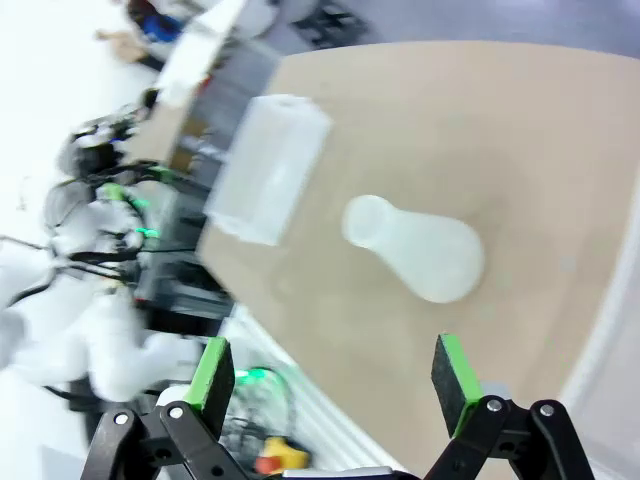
What's the range from the camera to the spot at pixel (x=270, y=138)? Tell me briefly.
Looks like 2.6ft.
I'd like to know the distance between the spot at pixel (x=144, y=55) and the spot at pixel (x=169, y=131). Answer in a sentence.
It comes to 6.7ft.
Tell me how far into the scene the spot at pixel (x=39, y=398) sits, measured from the camera. Tell me briefly.
Close to 6.0ft.
Please tell me the depth of the spot at pixel (x=302, y=44) as seen from the camera. Answer in a sentence.
I'd say 8.7ft.
Can you estimate how far the spot at pixel (x=98, y=48) is from the spot at pixel (x=322, y=156)? Tell me briefly.
Roughly 10.7ft in a straight line.
Which object has the greater depth, the spot at pixel (x=169, y=131) or the spot at pixel (x=98, y=48)? Tell me briefly.
the spot at pixel (x=98, y=48)
How far off is the spot at pixel (x=322, y=156) from whoever took this picture? Tell me briefly.
2.2ft.
